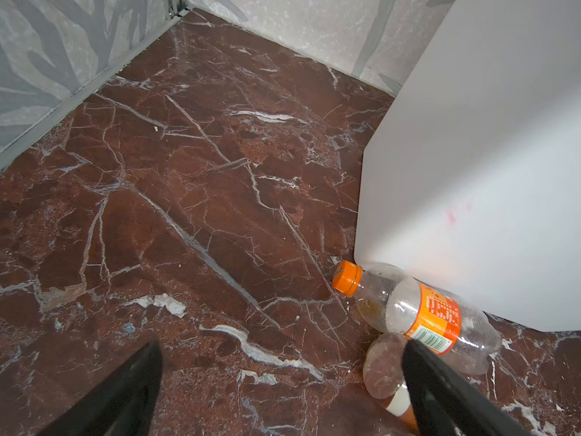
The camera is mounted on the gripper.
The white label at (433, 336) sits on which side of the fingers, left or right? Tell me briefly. Pretty sure it's right.
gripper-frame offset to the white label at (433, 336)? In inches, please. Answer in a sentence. It's 5.5 inches right, 4.1 inches down and 3.6 inches forward in the gripper's frame.
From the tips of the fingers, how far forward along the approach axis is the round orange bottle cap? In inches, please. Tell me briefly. Looks like 5.1 inches.
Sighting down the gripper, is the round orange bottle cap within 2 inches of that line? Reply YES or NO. NO
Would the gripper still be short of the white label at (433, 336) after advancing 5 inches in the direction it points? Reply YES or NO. NO
